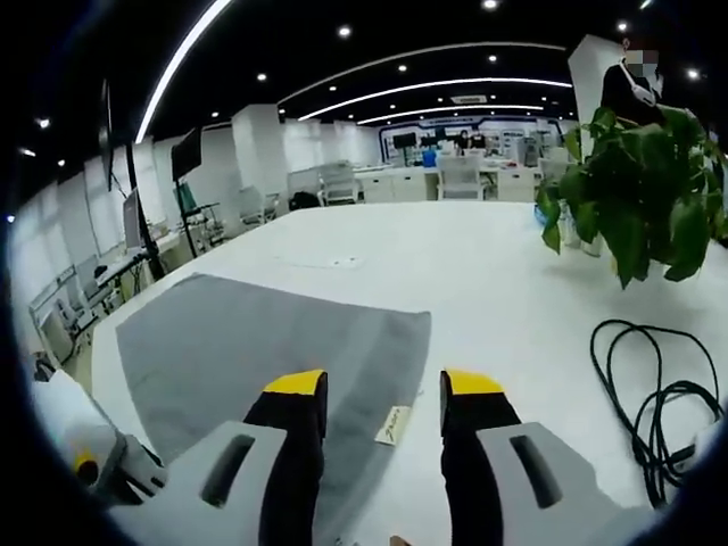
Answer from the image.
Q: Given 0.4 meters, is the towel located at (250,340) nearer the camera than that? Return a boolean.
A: true
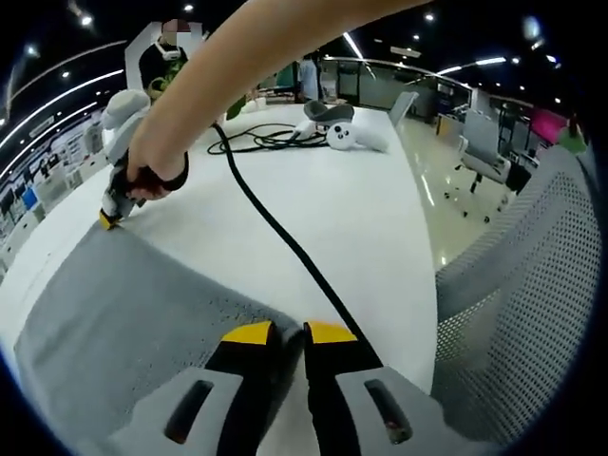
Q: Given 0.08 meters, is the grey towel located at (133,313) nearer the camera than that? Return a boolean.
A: false
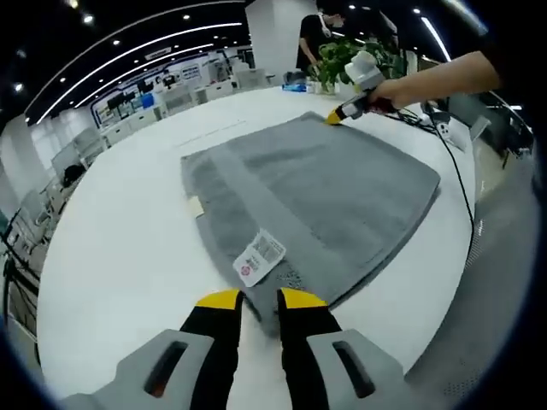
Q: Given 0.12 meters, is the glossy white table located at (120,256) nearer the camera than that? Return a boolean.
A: false
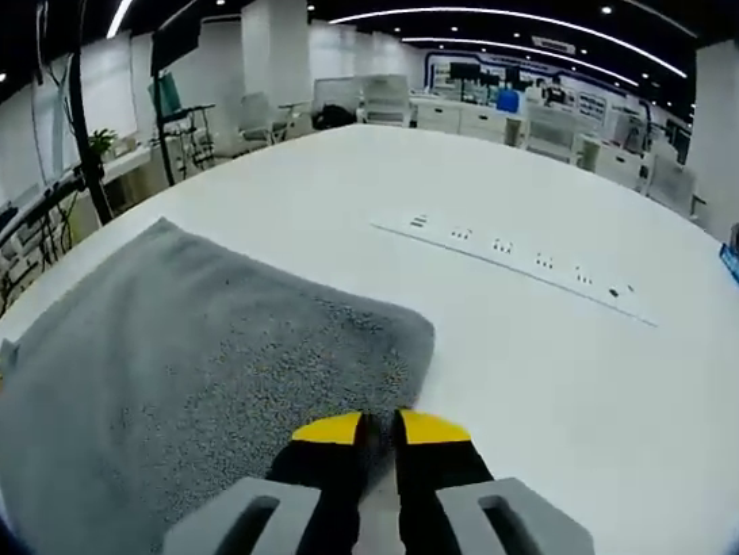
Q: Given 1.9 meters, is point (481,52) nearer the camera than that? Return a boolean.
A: false
